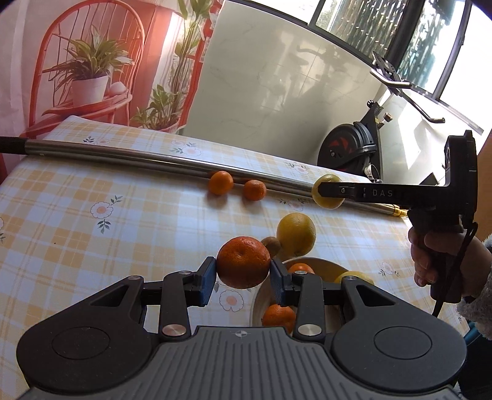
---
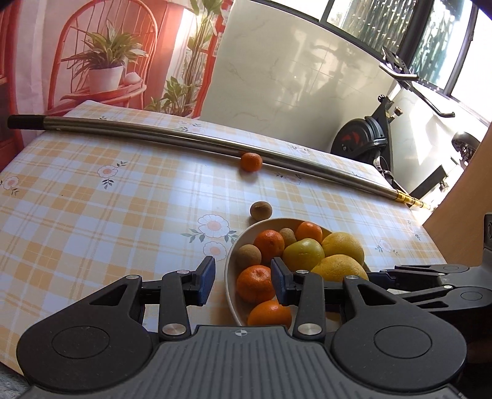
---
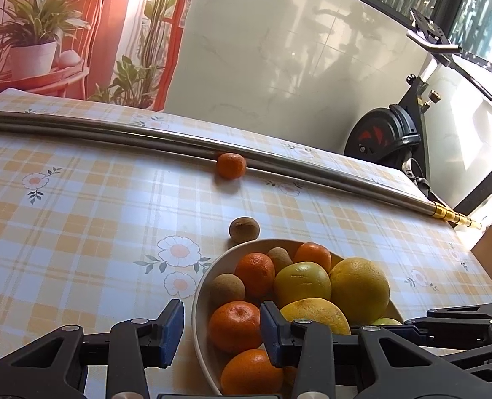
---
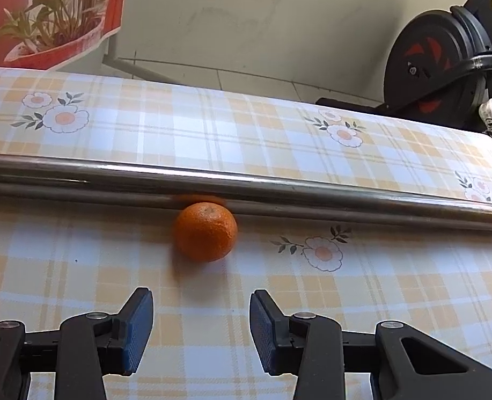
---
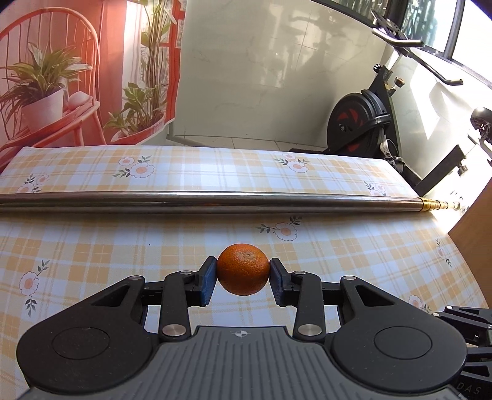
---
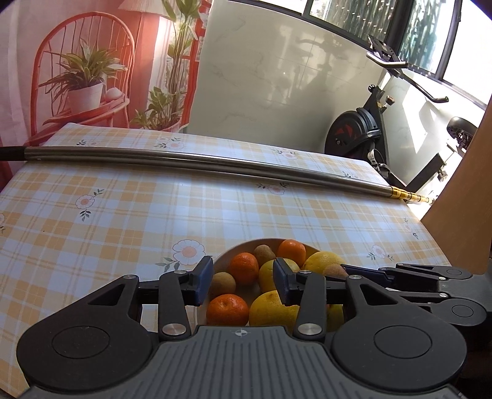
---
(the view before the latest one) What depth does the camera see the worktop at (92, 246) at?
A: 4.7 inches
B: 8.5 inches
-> B
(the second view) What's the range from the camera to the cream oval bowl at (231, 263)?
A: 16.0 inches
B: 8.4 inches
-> B
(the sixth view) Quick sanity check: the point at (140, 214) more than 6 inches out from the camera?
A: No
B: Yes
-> B
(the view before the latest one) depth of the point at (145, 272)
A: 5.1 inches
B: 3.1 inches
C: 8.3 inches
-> C
